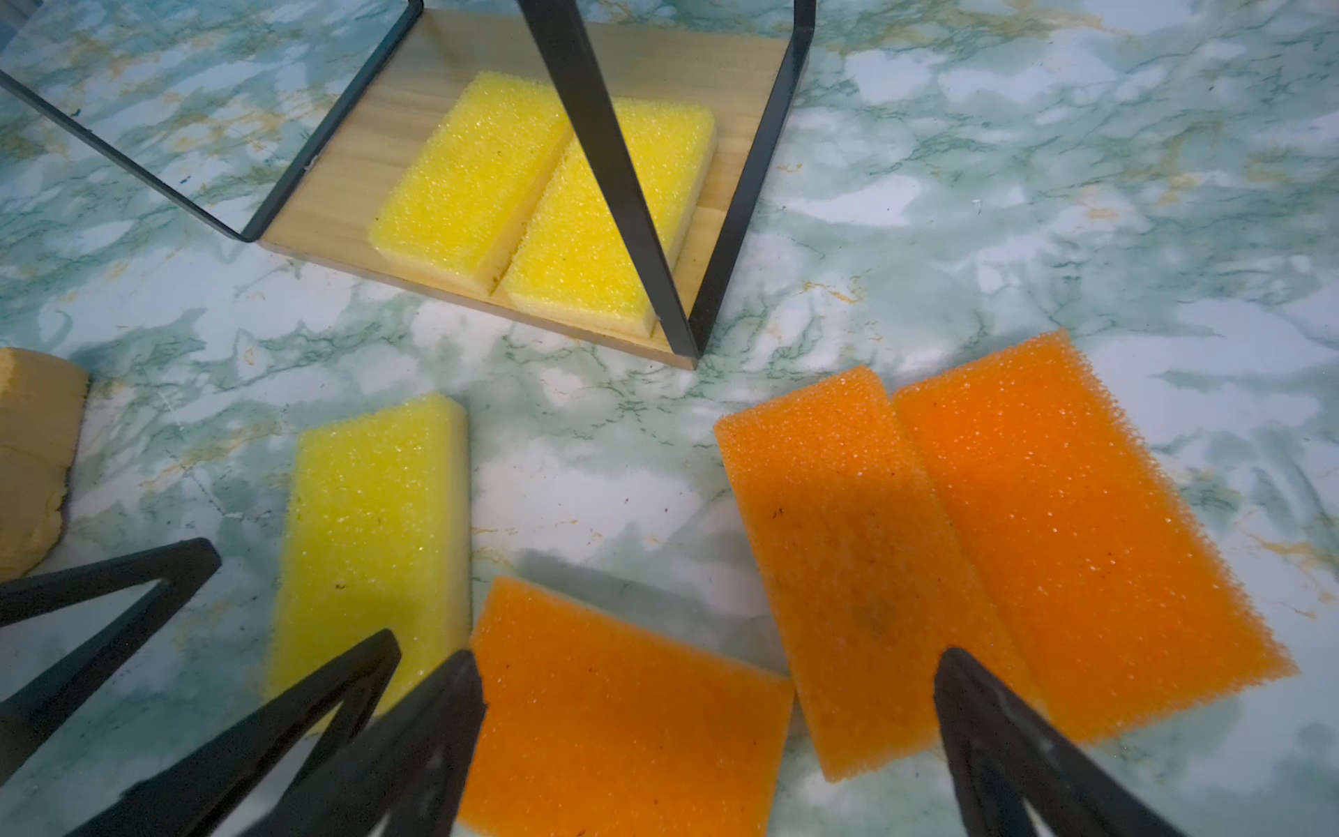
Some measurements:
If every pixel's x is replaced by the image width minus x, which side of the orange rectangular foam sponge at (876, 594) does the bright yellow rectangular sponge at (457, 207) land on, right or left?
right

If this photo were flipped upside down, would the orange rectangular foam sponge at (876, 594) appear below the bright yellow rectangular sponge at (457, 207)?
no

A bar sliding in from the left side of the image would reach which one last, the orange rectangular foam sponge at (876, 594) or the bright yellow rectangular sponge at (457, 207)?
the orange rectangular foam sponge

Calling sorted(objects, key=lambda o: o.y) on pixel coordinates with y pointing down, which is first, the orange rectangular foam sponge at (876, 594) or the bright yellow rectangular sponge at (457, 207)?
the bright yellow rectangular sponge

